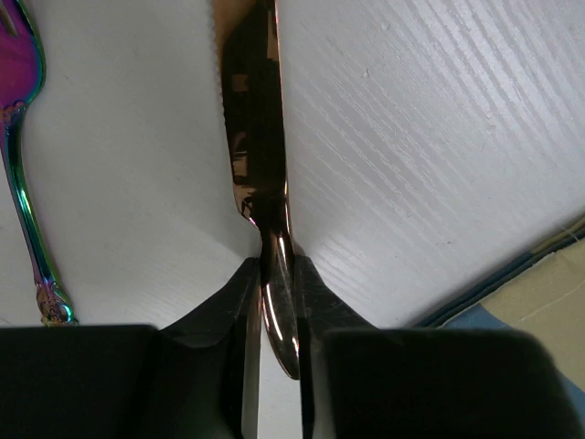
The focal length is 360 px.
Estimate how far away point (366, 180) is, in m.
0.129
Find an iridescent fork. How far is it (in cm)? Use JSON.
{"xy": [21, 49], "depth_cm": 10.5}
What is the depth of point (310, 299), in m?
0.095
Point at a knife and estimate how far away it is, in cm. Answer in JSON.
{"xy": [249, 52], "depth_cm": 10.6}
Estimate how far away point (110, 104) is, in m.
0.115
